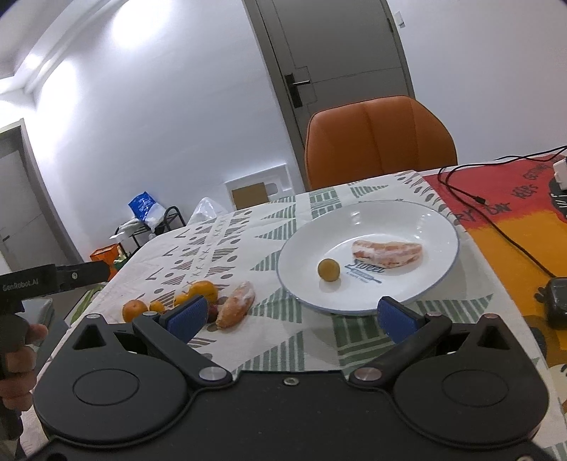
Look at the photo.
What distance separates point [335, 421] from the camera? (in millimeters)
42 mm
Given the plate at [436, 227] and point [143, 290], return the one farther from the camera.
point [143, 290]
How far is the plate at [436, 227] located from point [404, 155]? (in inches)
21.8 in
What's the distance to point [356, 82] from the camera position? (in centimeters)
144.0 cm
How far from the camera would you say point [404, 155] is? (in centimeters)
74.7 cm
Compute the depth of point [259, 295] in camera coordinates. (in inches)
12.5 in
